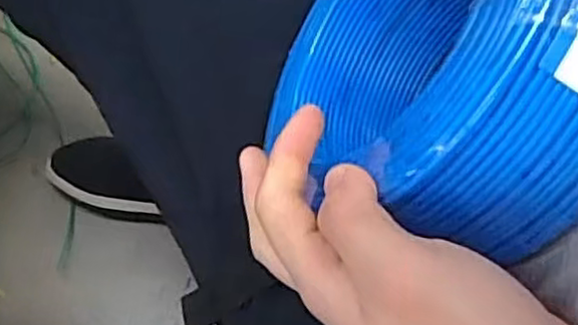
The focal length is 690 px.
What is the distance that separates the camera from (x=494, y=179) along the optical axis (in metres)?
0.309

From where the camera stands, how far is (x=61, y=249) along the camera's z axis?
843mm

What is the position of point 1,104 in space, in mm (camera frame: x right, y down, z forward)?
(-402, -81, 918)

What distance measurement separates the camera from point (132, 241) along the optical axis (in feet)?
2.812

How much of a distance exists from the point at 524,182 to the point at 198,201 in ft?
0.710

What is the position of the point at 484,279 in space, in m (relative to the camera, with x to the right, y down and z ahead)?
(0.063, 0.039, 0.240)

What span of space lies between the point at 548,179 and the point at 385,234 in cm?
9.2

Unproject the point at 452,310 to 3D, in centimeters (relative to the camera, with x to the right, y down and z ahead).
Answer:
(5.0, 4.7, 22.6)

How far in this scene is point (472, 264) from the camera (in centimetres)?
24.4

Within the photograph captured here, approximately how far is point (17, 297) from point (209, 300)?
46.9cm

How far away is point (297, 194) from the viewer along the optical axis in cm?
29.2

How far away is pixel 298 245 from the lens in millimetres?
276

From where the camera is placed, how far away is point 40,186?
2.860 feet

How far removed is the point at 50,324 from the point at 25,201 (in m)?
0.168

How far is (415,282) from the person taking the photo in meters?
0.230

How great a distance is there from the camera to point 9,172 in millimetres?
879
